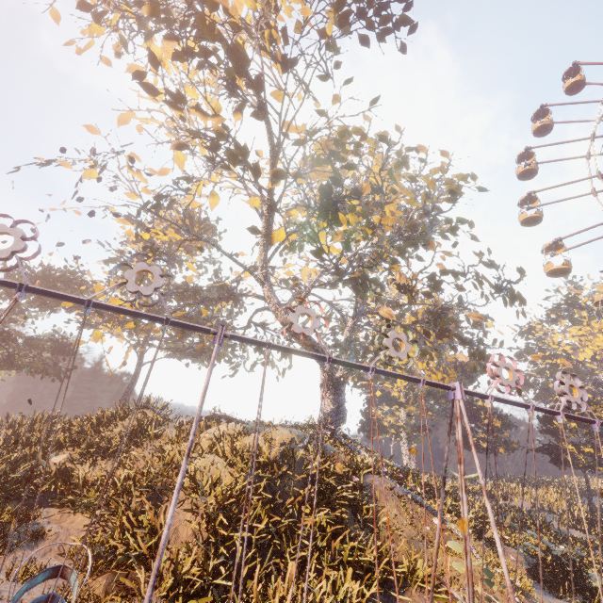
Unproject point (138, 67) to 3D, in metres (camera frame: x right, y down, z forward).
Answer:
(-8.34, -11.95, 15.38)

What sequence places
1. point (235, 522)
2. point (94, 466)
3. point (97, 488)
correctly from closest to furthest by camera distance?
point (235, 522) → point (97, 488) → point (94, 466)

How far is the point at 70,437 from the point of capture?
54.7ft

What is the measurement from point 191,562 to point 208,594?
44.5 inches

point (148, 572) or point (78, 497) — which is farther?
point (78, 497)

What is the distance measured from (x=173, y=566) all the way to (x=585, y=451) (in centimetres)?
3912

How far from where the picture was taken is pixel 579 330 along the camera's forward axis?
209ft

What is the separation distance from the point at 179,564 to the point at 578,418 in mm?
12206

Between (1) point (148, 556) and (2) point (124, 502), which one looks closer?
(1) point (148, 556)

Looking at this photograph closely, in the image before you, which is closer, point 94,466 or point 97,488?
point 97,488

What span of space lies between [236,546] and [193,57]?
1914cm

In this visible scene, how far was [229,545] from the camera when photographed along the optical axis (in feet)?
30.4

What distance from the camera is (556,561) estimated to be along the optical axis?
697 inches

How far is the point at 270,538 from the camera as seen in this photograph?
1033 centimetres

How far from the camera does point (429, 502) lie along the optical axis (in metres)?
14.0

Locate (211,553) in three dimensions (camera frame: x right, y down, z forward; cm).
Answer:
(-261, 732, 876)

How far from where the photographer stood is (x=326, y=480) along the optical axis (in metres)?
12.4

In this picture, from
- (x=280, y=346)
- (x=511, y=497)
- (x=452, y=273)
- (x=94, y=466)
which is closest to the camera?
(x=280, y=346)

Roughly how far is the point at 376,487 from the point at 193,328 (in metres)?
12.7

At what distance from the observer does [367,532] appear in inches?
470

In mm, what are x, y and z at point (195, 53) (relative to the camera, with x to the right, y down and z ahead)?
(-4683, -10968, 13320)

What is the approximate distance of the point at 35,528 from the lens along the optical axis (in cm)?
1074

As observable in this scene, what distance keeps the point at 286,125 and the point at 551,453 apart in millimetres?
39631
